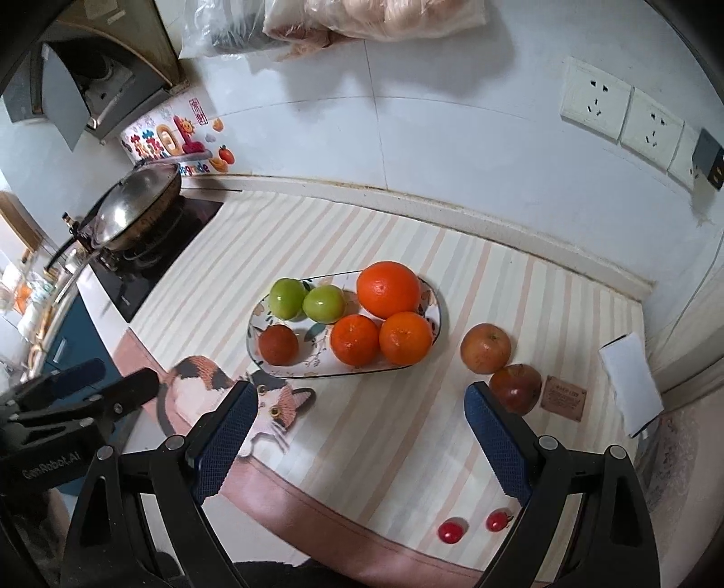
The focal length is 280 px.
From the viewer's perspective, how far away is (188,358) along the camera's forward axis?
42.6 centimetres

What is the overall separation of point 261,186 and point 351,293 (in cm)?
43.2

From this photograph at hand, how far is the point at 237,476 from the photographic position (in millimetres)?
311

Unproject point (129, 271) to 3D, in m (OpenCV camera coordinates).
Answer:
(-0.678, -0.106, 0.609)

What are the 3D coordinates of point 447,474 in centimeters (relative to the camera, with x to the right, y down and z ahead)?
(10.5, 20.1, 28.2)

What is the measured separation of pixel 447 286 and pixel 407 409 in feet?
0.644

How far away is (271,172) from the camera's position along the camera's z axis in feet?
1.950

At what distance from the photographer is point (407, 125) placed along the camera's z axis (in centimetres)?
36.0

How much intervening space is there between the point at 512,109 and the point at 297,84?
13.60 inches

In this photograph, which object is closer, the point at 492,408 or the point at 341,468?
the point at 492,408

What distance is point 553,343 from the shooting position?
13.33 inches

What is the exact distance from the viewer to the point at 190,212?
682 millimetres

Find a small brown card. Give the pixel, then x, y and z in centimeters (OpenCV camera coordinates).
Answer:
[564,398], at (28.3, 12.6, 29.5)

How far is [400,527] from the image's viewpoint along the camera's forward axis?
0.834 ft

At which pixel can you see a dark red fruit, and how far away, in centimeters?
[278,344], 34.6 centimeters

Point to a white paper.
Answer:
(631, 382)

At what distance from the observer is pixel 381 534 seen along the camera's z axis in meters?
0.253

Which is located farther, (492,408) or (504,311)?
(504,311)

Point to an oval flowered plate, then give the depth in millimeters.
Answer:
[317, 367], 369 millimeters

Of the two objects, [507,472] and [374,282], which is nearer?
[507,472]

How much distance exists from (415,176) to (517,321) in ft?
0.956
